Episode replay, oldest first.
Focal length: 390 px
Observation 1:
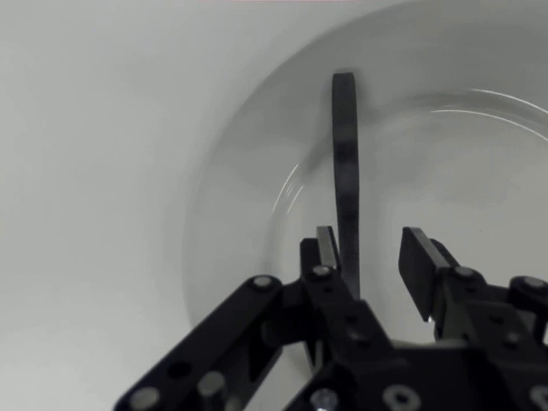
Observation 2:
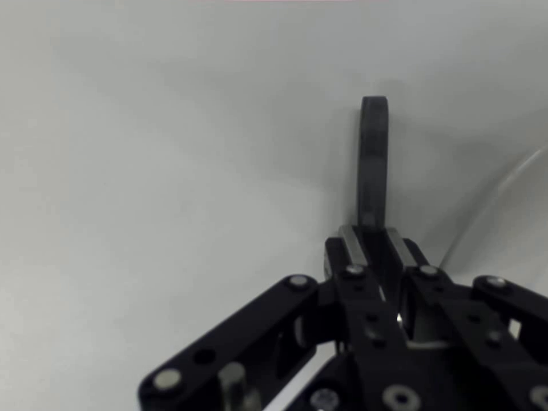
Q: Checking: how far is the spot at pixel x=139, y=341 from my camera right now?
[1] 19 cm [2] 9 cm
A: [1] 19 cm
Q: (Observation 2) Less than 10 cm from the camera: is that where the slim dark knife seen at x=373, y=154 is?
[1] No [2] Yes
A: [1] No
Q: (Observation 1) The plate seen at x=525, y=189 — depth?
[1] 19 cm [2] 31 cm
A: [1] 19 cm
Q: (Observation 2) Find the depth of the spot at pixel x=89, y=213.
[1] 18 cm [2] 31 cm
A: [1] 18 cm
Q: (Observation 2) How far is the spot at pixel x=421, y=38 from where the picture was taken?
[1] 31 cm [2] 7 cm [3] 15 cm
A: [3] 15 cm
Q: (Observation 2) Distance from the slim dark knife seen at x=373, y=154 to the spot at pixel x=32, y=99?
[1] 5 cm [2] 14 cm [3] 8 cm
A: [2] 14 cm
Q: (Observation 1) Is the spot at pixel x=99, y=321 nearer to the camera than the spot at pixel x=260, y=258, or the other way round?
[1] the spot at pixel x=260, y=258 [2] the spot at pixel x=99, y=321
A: [1] the spot at pixel x=260, y=258
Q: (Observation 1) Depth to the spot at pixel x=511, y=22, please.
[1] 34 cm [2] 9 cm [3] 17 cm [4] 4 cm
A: [3] 17 cm
